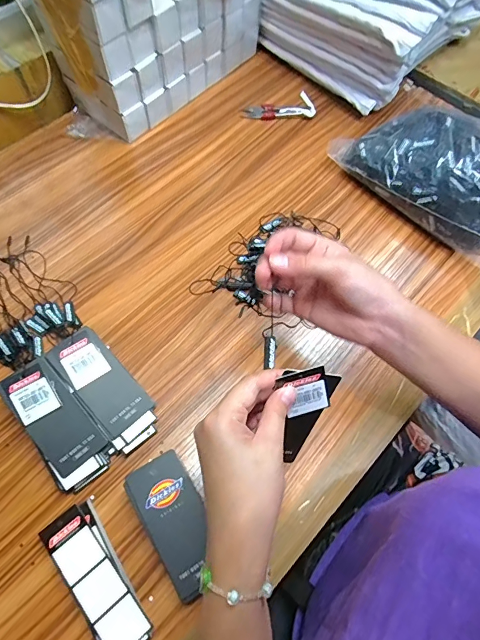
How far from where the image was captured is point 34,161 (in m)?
0.54

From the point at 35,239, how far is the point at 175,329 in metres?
0.21

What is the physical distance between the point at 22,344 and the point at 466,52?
80.0 centimetres

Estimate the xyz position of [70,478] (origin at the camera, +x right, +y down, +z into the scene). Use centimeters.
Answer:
(-15.6, 14.7, 36.6)

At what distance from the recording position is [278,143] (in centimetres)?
57.0

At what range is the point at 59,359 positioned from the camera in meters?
0.39

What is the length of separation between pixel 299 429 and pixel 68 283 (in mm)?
304

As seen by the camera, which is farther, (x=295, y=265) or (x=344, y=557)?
(x=344, y=557)

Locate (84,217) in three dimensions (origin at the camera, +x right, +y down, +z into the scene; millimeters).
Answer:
(-199, -131, 506)

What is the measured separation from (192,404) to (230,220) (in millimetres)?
234

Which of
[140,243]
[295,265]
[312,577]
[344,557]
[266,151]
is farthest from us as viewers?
[266,151]

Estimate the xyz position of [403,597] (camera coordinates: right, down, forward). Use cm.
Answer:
(9.6, 16.4, 23.4)

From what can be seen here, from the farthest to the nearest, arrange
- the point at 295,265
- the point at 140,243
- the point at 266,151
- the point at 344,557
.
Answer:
the point at 266,151 → the point at 140,243 → the point at 344,557 → the point at 295,265

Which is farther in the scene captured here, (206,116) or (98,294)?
(206,116)

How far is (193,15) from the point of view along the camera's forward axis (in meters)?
0.51

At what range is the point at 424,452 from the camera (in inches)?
19.28

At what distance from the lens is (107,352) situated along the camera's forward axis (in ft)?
1.35

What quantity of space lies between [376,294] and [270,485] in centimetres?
15.7

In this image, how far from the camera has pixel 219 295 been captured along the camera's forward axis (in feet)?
1.52

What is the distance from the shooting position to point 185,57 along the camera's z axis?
0.54 metres

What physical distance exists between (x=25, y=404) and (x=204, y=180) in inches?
13.65

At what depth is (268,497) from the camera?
0.25 m

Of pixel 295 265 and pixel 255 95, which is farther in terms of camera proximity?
pixel 255 95
